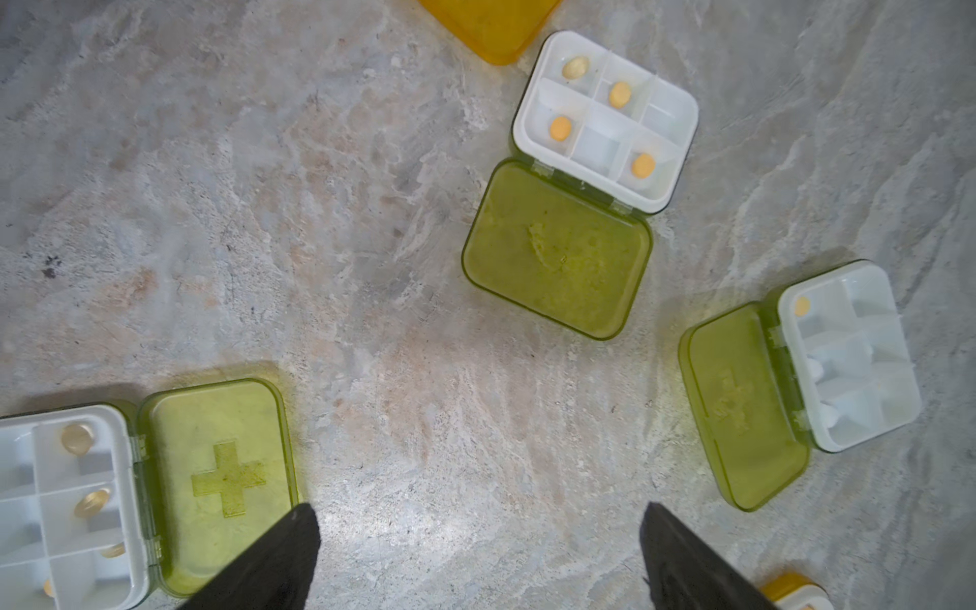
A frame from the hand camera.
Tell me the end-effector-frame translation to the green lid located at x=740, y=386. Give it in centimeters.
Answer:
Shift 16 cm to the right, 4 cm down and 11 cm forward.
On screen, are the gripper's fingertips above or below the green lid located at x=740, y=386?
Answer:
In the 2D image, the gripper's fingertips are below the green lid located at x=740, y=386.
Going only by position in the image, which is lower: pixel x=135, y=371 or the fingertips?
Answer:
In the image, the fingertips appear lower than pixel x=135, y=371.
